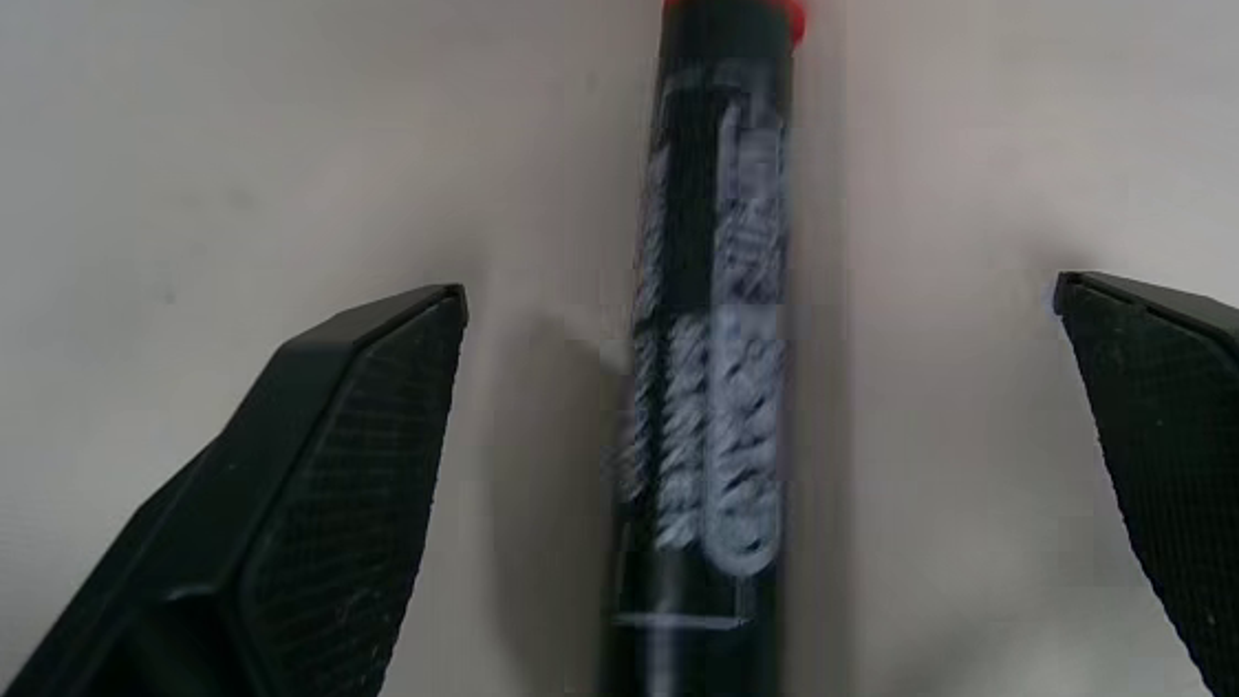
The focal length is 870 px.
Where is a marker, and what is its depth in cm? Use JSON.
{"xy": [688, 687], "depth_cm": 7.4}
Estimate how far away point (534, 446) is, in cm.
9.8
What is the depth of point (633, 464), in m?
0.083
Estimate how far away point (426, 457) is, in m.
0.084
